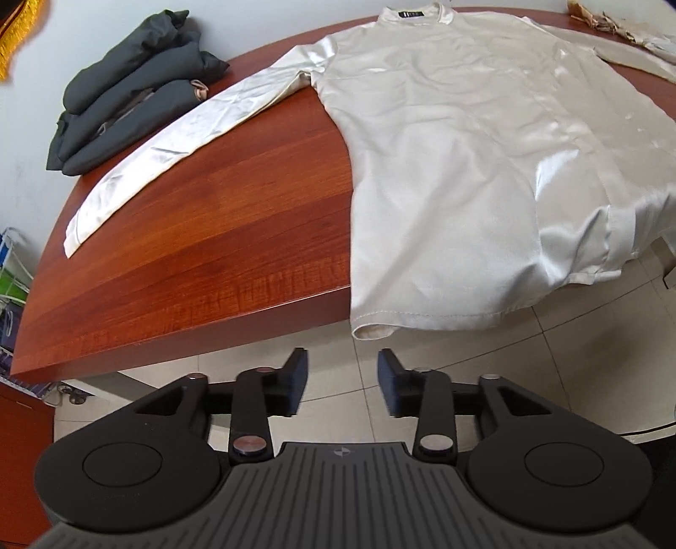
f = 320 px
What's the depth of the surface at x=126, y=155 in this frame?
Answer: 17.9 inches
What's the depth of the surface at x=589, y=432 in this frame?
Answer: 2.1 inches
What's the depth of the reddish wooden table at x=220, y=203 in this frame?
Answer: 11.6 inches
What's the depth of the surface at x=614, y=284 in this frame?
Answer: 35.4 inches
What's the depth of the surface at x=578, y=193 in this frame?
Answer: 8.0 inches
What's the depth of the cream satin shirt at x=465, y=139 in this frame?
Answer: 9.7 inches
